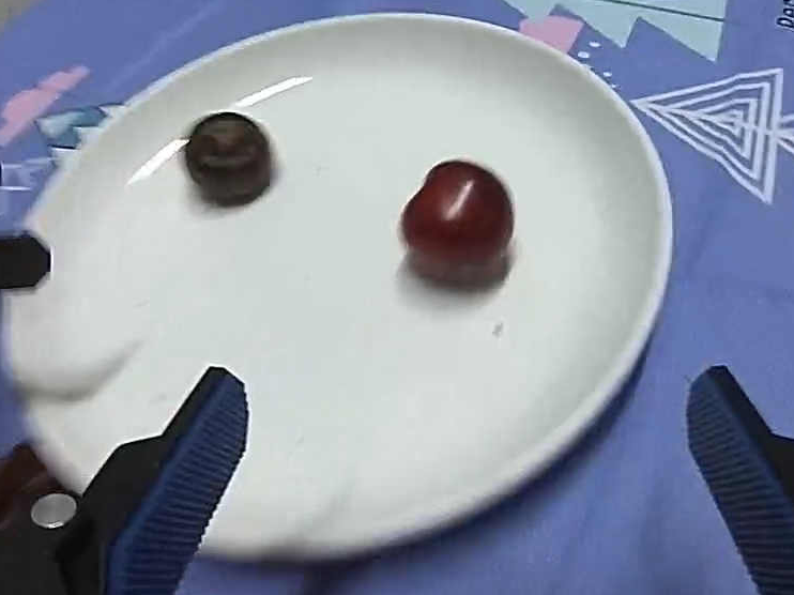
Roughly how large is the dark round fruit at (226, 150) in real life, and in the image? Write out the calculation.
True span ≈ 4.3 cm
Endpoints: (214, 114), (245, 206)
Span in pixels = √((245 - 214)² + (206 - 114)²) = 97 px
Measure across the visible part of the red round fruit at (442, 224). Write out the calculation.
True span ≈ 3.8 cm
Endpoints: (400, 220), (513, 232)
Span in pixels = √((513 - 400)² + (232 - 220)²) = 114 px
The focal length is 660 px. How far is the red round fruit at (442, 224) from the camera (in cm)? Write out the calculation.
Depth = focal length × true span / span in pixels = 660 × 3.8 / 114 = 22.0 cm
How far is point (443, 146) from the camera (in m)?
0.289
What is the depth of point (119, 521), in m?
0.070
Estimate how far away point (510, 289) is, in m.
0.231
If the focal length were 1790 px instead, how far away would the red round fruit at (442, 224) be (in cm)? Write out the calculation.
Depth = focal length × true span / span in pixels = 1790 × 3.8 / 114 = 59.7 cm
